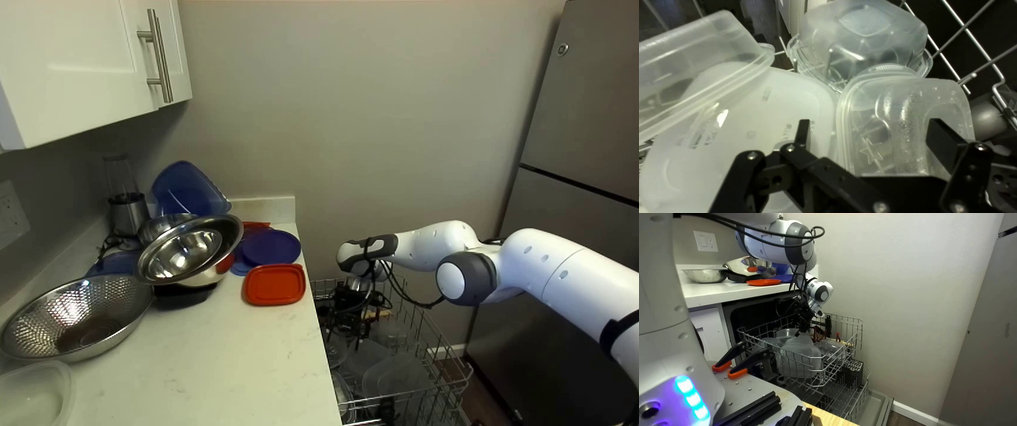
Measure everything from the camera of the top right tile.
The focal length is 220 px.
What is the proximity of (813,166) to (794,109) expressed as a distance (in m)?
0.10

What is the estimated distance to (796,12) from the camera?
2.196 feet

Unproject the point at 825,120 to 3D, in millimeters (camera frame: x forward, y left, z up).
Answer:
(186, 3, -12)

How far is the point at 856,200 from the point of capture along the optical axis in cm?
7.2

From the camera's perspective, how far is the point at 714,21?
177 mm

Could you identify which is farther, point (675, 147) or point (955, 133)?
point (675, 147)

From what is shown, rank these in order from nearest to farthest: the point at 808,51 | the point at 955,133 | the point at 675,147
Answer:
1. the point at 955,133
2. the point at 675,147
3. the point at 808,51

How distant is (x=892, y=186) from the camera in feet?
0.29

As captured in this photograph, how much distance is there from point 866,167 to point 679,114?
5.93 inches

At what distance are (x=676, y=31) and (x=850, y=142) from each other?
6.21 inches

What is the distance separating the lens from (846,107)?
0.19 metres

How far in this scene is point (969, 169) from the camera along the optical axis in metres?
0.09

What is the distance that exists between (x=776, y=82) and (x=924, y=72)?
19.1 cm

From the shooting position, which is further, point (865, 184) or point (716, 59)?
point (716, 59)

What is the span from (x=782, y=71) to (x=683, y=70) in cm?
8.0

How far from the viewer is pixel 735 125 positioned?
0.17m

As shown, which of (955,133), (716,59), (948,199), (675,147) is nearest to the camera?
(948,199)

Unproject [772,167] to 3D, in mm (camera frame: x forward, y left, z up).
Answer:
(110, 29, -31)

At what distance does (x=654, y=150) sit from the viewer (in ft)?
0.52

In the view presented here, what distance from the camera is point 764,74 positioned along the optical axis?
20.0 centimetres

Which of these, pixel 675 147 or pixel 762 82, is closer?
pixel 675 147

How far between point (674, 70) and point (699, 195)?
0.10 m

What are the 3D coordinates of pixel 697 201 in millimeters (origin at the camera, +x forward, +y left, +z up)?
(148, 90, -64)
